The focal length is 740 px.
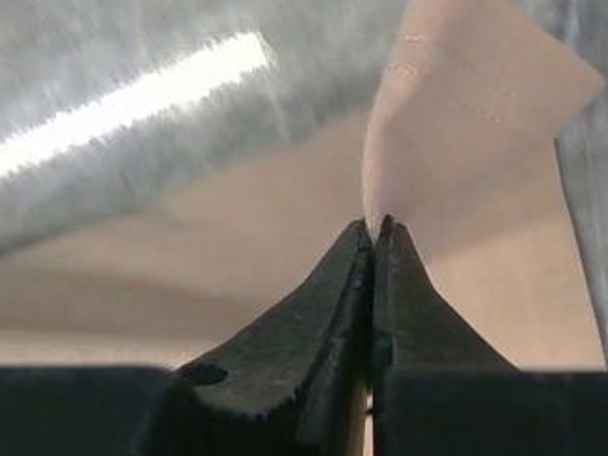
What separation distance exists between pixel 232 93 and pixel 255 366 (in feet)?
0.568

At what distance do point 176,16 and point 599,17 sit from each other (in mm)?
134

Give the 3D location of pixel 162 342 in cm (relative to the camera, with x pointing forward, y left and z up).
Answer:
(27.1, 4.8, -3.9)

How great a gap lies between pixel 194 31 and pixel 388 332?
0.174 metres

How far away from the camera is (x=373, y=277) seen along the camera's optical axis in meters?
0.114

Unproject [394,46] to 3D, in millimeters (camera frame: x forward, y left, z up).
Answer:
(227, -28, 57)

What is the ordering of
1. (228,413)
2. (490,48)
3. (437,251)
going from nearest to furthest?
(228,413) < (490,48) < (437,251)

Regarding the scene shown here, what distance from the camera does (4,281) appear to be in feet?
0.916

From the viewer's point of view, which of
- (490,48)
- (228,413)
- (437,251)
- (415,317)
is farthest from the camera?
(437,251)

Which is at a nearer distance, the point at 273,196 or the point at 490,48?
the point at 490,48

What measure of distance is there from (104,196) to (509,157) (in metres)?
0.137

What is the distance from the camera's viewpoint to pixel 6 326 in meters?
0.284

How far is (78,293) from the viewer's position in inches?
10.79

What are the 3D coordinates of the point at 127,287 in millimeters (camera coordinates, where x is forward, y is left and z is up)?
(270, 60, -20)

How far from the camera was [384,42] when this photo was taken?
22.8 cm

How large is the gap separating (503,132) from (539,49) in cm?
2.8

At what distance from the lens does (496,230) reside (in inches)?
9.29

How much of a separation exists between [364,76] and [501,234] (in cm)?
6.8

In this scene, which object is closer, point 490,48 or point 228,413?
point 228,413

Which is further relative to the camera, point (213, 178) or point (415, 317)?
point (213, 178)

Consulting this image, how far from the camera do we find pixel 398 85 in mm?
221

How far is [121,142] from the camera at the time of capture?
25.5 cm

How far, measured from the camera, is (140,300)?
0.270 meters
